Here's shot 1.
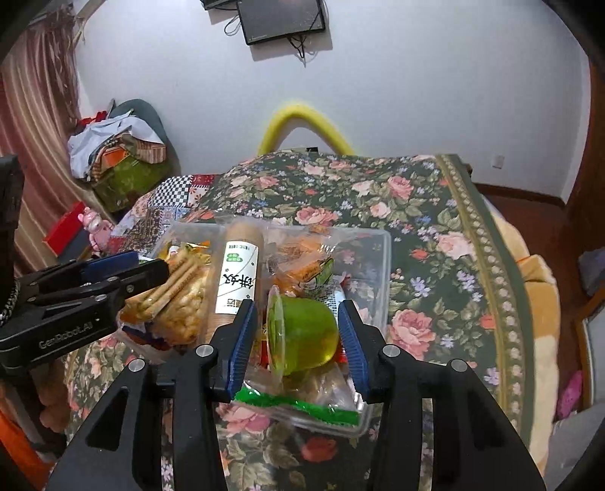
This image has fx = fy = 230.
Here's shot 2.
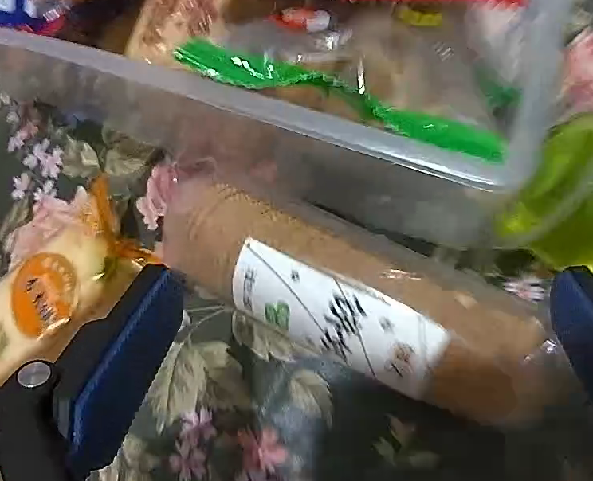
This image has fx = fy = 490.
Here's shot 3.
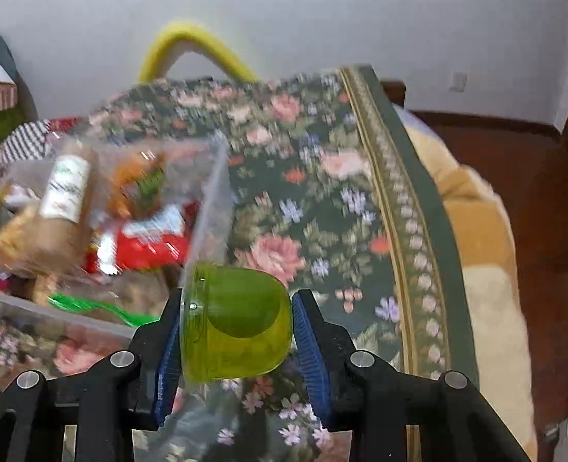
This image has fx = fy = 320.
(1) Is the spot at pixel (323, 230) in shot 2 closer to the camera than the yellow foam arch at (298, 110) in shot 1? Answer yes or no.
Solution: Yes
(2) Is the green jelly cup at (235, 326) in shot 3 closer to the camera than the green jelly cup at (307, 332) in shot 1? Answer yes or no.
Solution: Yes
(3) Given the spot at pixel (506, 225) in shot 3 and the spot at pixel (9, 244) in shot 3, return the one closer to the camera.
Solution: The spot at pixel (9, 244) in shot 3
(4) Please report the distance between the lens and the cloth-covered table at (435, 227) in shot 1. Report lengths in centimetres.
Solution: 29.2 centimetres
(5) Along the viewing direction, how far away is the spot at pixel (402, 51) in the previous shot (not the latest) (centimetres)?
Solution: 11.4 centimetres
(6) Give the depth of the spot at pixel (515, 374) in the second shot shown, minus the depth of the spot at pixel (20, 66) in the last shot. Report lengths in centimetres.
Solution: -91.3 centimetres
